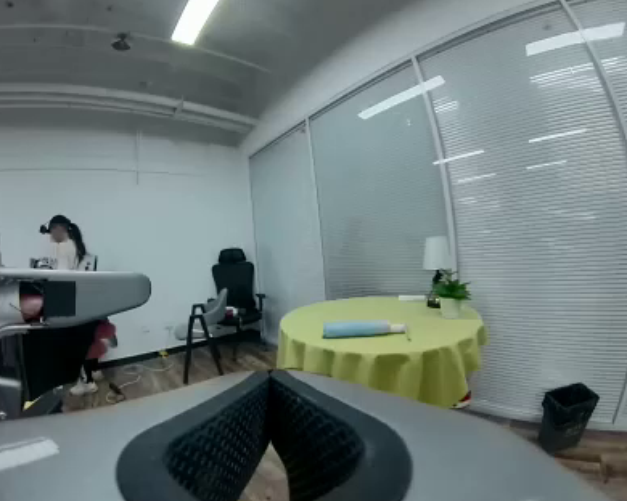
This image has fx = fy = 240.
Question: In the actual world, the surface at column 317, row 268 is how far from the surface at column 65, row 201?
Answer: 2.67 m

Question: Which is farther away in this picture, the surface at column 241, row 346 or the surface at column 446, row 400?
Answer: the surface at column 241, row 346

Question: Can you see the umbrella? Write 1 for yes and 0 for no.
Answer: 1

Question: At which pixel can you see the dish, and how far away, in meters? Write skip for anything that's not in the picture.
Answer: skip

